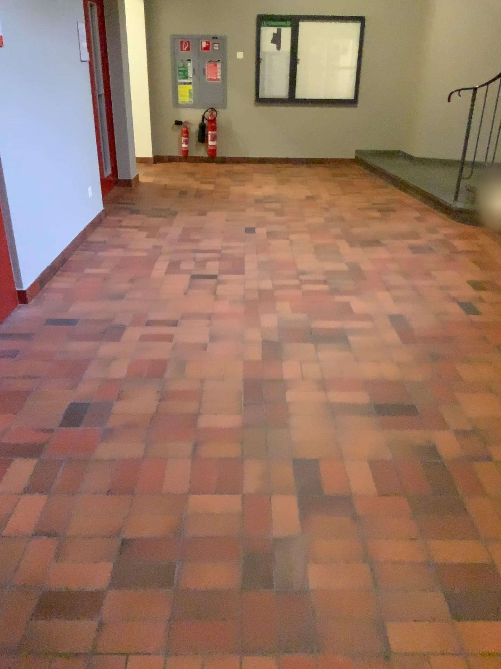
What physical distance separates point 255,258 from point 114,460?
2.56 m

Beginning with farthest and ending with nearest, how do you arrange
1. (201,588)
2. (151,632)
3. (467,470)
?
1. (467,470)
2. (201,588)
3. (151,632)

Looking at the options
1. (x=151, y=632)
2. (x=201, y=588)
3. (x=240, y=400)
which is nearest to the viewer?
(x=151, y=632)

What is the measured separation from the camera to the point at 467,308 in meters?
3.67

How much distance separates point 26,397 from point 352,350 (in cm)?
171

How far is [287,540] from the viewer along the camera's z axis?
6.08 ft

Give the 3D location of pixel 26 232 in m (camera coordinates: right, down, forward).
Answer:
(-1.42, -0.60, 3.51)

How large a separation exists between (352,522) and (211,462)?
60cm

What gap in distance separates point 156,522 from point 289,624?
0.58 m

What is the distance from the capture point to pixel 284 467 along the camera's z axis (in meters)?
2.19

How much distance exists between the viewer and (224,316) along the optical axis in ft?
11.4

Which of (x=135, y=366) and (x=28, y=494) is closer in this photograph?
(x=28, y=494)

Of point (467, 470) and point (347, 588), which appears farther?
point (467, 470)

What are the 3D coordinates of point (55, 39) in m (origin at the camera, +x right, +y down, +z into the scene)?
(-1.40, -2.07, 3.98)

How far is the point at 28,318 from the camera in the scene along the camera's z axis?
3.38 metres

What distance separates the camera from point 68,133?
439 centimetres

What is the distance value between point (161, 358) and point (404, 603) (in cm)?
177

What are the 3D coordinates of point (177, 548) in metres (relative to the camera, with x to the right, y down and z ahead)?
(-0.24, 0.73, 1.81)

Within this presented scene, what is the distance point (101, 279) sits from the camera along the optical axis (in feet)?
13.1

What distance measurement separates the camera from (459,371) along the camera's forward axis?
2.92 m

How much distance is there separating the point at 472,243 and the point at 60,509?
14.0 feet

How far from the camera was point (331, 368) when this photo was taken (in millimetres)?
2902

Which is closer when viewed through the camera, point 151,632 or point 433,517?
point 151,632
